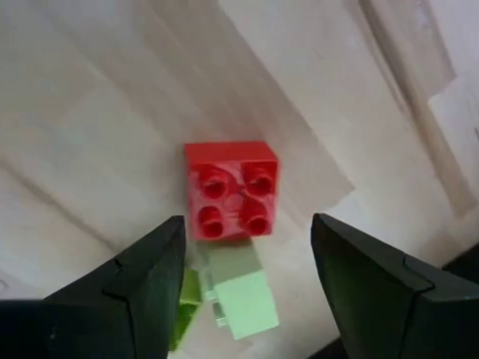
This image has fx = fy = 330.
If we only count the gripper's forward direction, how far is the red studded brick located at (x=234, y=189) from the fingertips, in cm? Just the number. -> 0.8
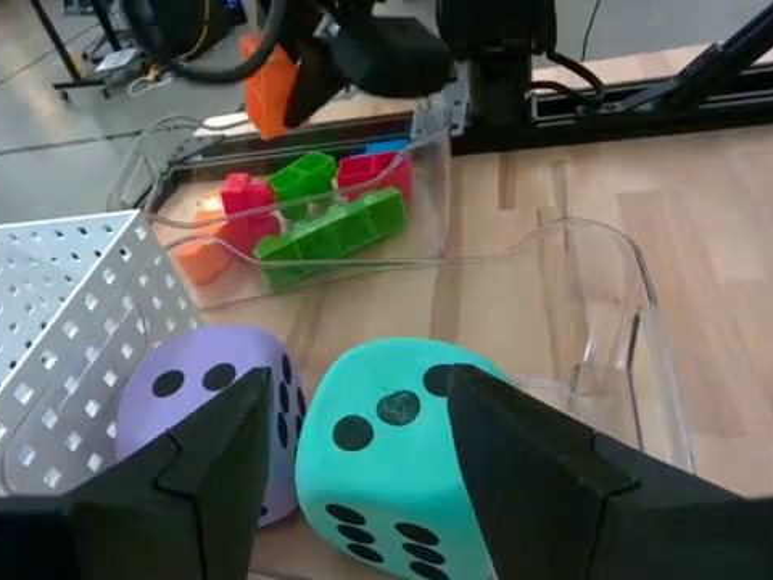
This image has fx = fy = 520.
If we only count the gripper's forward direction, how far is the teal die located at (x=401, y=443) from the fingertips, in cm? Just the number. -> 7.2
